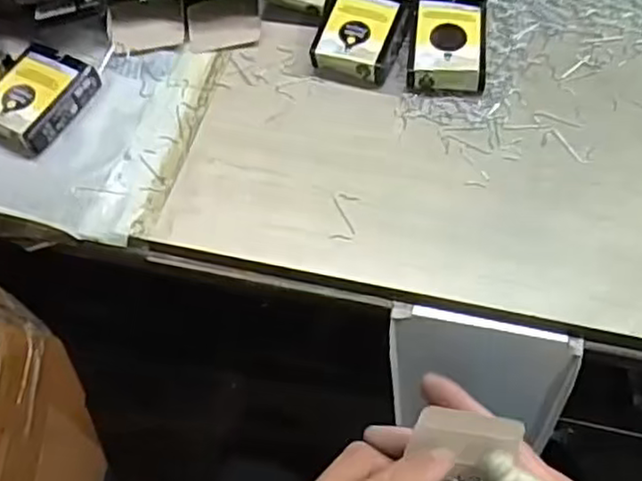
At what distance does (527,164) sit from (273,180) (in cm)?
17.2

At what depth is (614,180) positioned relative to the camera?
454 mm

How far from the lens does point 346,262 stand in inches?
17.48

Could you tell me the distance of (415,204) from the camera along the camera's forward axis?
461mm

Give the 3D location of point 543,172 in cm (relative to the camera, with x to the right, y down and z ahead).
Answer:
(15.0, -4.6, 46.3)

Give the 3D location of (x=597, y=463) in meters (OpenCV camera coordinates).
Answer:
(0.399, 0.322, 0.965)

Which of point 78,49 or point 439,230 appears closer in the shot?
point 439,230

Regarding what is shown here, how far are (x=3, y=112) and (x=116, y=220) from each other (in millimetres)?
114

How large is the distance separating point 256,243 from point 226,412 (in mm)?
509

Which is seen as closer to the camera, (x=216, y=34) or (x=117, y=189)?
(x=117, y=189)

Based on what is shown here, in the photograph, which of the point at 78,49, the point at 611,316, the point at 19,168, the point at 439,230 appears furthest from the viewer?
the point at 78,49

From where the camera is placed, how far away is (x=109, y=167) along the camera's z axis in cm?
49.4

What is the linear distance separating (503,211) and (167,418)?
1.937ft

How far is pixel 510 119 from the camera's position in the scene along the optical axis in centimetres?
48.7

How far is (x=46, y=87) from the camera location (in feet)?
1.657

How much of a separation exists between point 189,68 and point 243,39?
46mm

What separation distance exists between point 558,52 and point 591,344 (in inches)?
8.91

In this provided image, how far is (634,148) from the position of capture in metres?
0.464

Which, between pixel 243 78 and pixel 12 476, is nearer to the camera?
pixel 12 476

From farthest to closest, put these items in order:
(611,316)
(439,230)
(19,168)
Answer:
(19,168) → (439,230) → (611,316)

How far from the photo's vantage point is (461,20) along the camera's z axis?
502 millimetres

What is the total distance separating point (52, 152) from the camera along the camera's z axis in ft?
1.646

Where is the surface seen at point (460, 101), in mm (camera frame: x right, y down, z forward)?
(100, -99, 496)
